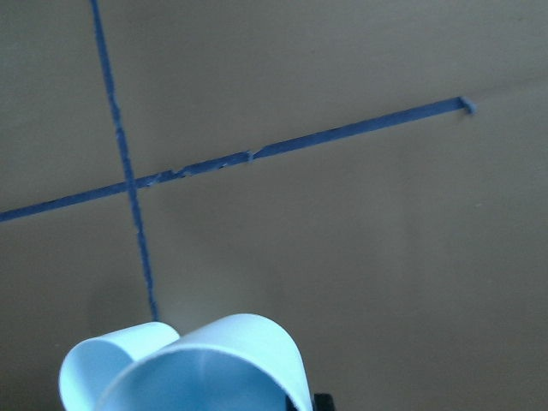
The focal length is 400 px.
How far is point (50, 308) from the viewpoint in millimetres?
414

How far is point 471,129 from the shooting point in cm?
31.4

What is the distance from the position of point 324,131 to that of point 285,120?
0.036 metres

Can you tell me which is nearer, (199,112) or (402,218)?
(402,218)

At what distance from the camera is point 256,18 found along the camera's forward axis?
1.172 feet

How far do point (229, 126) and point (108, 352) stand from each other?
22.1 cm

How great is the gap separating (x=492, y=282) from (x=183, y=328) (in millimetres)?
273

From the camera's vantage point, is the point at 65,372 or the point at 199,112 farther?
the point at 199,112

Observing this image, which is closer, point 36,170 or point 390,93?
point 390,93

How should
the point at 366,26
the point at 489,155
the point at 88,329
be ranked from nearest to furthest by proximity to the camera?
the point at 489,155 < the point at 366,26 < the point at 88,329

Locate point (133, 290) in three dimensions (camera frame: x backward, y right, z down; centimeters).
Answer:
(-39.0, -14.0, 8.5)

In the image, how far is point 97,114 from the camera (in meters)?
0.399

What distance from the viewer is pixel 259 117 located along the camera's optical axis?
357 millimetres

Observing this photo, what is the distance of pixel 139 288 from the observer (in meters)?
0.389

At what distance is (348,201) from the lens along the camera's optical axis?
0.339 m

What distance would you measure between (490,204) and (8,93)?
0.486m

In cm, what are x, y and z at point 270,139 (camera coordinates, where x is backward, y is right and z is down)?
(-35.5, -0.4, -5.8)

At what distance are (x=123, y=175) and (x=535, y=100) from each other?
14.35 inches

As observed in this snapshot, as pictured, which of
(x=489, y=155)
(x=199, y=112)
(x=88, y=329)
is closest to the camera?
(x=489, y=155)

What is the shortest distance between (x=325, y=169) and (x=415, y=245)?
0.319 feet

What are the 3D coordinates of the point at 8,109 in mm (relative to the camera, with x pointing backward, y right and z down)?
(-426, -289, -103)

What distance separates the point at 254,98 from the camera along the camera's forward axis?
0.358 m

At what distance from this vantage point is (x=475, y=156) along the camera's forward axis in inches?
12.35
